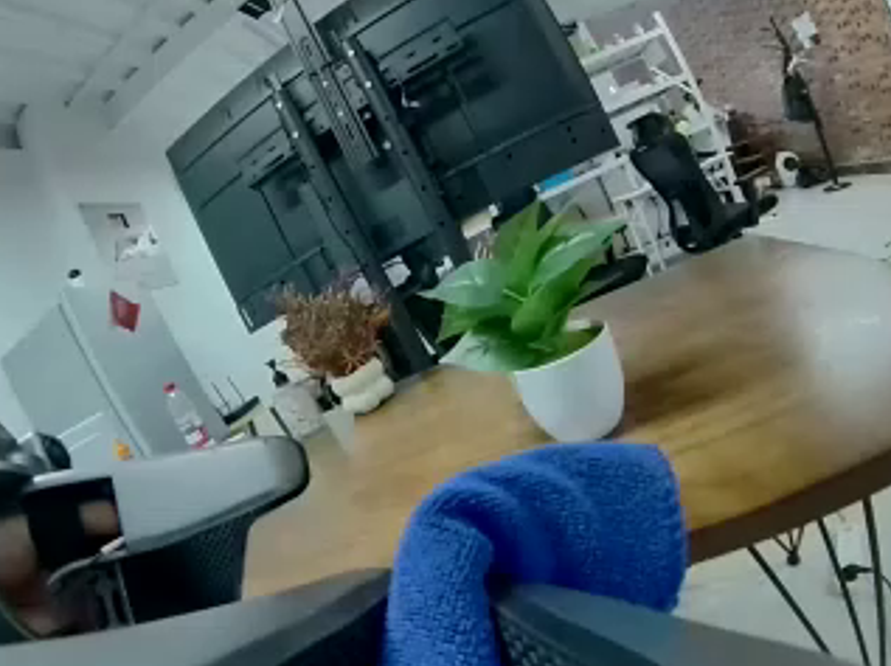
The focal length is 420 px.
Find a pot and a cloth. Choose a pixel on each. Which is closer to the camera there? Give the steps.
Pot: at (571, 397), depth ≈ 32.7 cm
Cloth: at (583, 518), depth ≈ 10.9 cm
Compare the depths: 10.9 < 32.7
Answer: cloth
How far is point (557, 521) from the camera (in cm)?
10.8
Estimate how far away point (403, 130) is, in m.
0.87
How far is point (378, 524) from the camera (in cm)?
40.0
